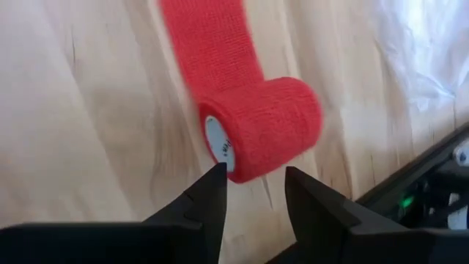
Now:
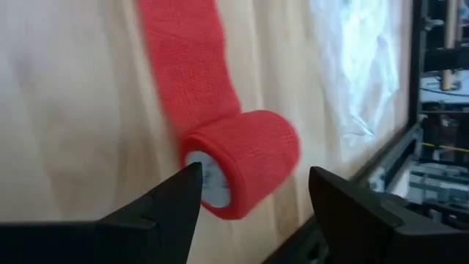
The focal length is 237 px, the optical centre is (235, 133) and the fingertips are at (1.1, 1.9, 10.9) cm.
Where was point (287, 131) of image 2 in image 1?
[307, 99]
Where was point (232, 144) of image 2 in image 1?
[239, 110]
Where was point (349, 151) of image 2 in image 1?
[421, 116]
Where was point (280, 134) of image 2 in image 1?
[297, 102]
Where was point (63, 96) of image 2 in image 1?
[105, 80]
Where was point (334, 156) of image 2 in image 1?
[400, 122]
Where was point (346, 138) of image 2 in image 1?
[414, 101]
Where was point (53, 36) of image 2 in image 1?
[90, 30]
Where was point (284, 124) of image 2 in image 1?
[305, 91]
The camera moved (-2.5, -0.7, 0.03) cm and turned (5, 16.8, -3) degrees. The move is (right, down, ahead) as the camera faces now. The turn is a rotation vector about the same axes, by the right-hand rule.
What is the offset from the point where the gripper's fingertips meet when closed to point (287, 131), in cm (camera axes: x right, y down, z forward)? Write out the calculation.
Same point in image 1: (307, 99)
Lens distortion: small
Corrected for the turn = (307, 99) rotated by (-5, -16.8, 3) degrees = (236, 123)
Shift in x = 236 - 287 = -51 px
Pixels from centre = 236 - 235 = 1 px
Depth = (focal length · move right - pixels from centre · move ahead) / shift = (237 · (-2.5) - 1 · 0.03) / (-51) = (-592.5 - 0.03) / (-51) = -592.53 / (-51) = 11.6 cm
Right of the camera = (x - centre x) · depth / focal length = (287 - 235) · 11.6 / 237 = 2.5 cm
Down from the camera = (y - centre y) · depth / focal length = (131 - 133) · 11.6 / 237 = -0.1 cm
Offset = (right, down, depth) - fingertips = (2.5, -0.1, 11.6) - (1.1, 1.9, 10.9) = (1.4, -2.0, 0.7) cm
Between the fingers? maybe
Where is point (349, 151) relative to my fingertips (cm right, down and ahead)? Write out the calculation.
Same point in image 1: (421, 116)
Lens distortion: small, but the shift is too small to rely on once the turn is undone
Estimated depth ≈ 30.2 cm
Right of the camera = (x - centre x) · depth / focal length = (349 - 235) · 30.2 / 237 = 14.5 cm
Down from the camera = (y - centre y) · depth / focal length = (151 - 133) · 30.2 / 237 = 2.3 cm
Offset = (right, down, depth) - fingertips = (14.5, 2.3, 30.2) - (1.1, 1.9, 10.9) = (13.4, 0.4, 19.3) cm
Between the fingers? no
